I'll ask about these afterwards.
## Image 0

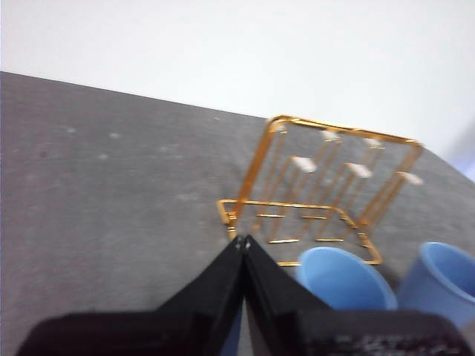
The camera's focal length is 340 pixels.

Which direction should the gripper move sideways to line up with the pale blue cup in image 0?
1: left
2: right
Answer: 2: right
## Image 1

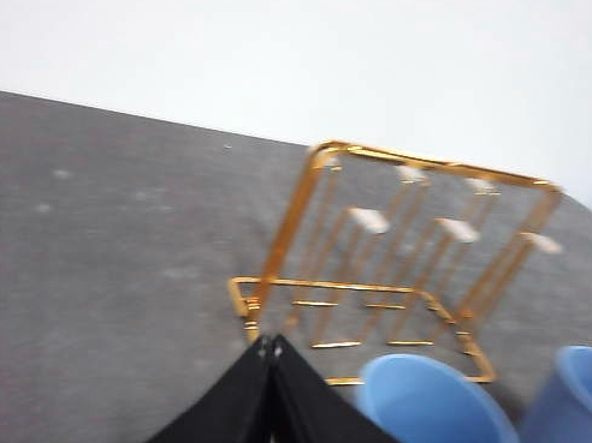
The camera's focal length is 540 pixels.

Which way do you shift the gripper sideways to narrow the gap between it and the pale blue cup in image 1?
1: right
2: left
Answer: 1: right
